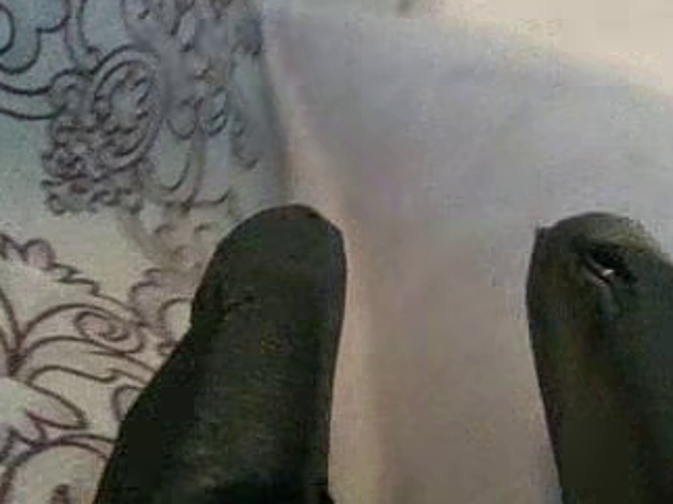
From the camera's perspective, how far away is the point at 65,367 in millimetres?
125

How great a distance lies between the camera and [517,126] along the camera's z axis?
0.243 m

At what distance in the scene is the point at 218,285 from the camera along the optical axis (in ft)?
0.265

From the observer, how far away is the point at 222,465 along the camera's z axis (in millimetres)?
63

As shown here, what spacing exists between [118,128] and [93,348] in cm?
6.4

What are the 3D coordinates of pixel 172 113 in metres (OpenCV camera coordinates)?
(-0.039, -0.033, 0.206)

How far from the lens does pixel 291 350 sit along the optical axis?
0.237ft

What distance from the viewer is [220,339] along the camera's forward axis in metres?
0.072

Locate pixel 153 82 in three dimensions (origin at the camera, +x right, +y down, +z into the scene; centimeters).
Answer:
(-4.3, -4.0, 20.1)

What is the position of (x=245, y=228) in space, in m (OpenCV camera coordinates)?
(-0.010, -0.003, 0.094)

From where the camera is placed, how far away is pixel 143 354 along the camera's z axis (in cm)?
14.2

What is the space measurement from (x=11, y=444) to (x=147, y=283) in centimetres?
6.4

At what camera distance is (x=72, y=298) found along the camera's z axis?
14.4 centimetres

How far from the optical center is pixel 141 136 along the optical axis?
19.1cm
